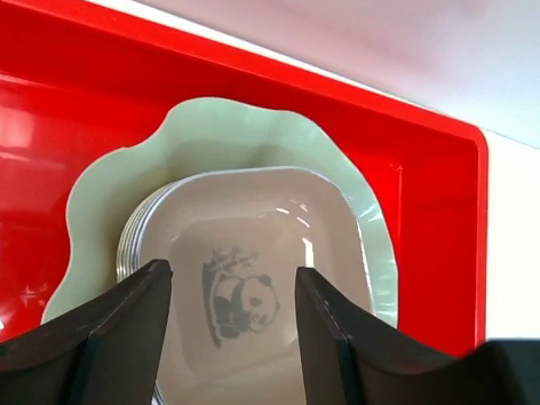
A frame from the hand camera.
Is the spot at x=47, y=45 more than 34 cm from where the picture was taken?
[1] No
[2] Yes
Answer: [1] No
